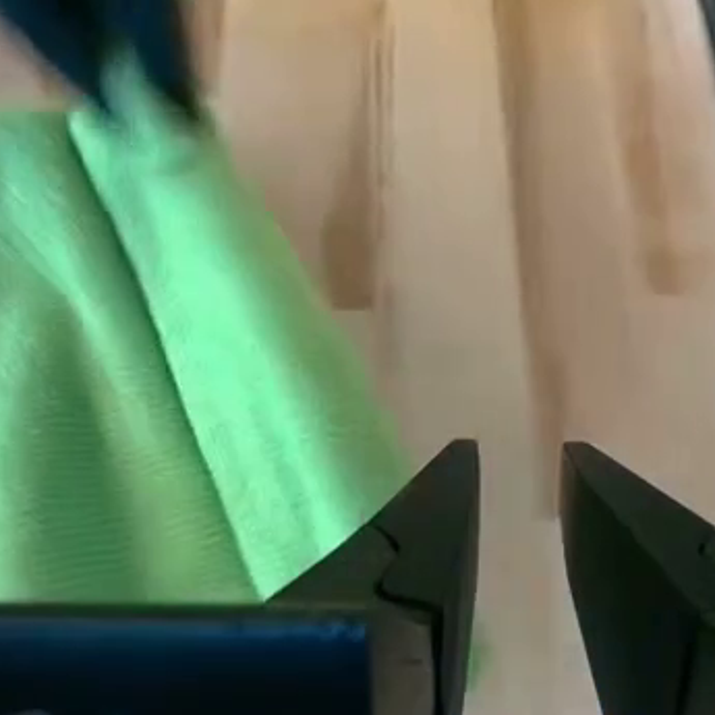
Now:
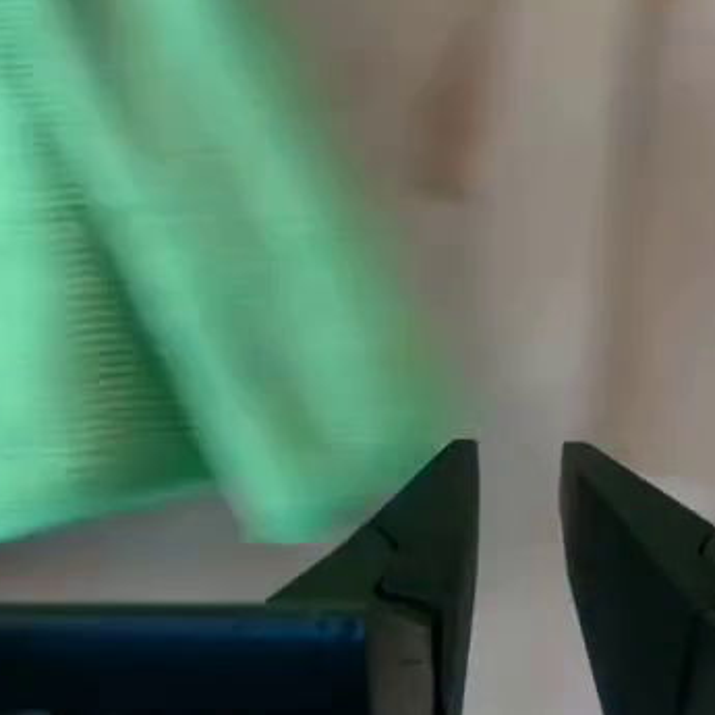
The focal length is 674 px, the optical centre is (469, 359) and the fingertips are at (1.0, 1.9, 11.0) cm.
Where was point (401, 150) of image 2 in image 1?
[311, 276]
